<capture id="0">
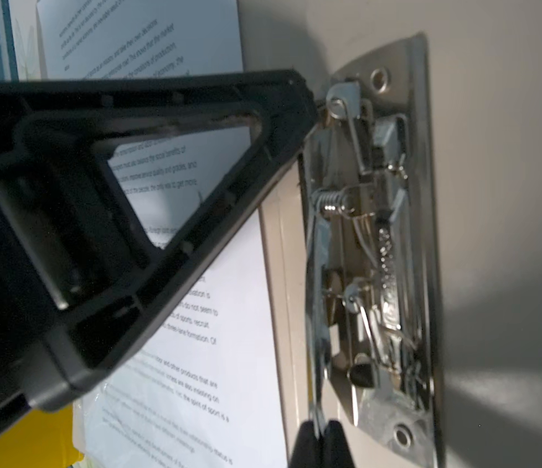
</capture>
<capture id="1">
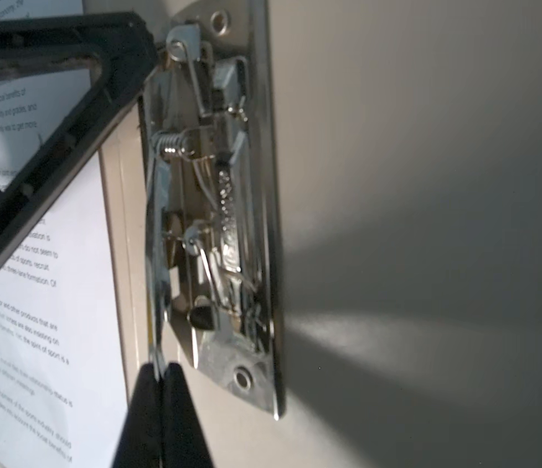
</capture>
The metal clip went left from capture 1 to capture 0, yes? no
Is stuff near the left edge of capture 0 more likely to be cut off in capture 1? yes
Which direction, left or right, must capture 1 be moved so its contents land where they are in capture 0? right
